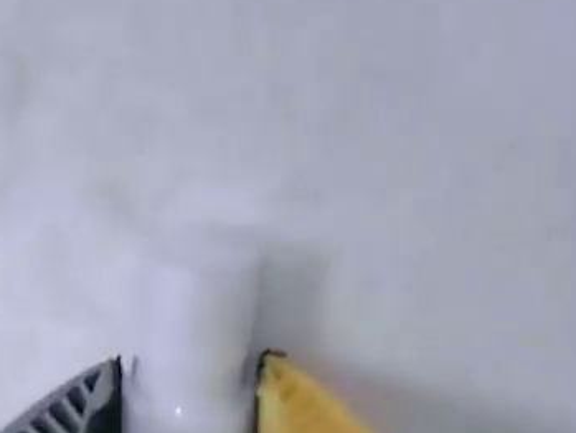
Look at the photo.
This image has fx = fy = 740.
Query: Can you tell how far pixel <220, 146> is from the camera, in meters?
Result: 0.12
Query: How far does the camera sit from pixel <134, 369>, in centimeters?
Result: 13
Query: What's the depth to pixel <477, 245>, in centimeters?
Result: 12
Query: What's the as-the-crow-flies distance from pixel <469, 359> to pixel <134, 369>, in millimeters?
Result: 57
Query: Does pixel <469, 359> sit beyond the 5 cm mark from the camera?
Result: yes
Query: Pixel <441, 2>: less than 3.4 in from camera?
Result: no
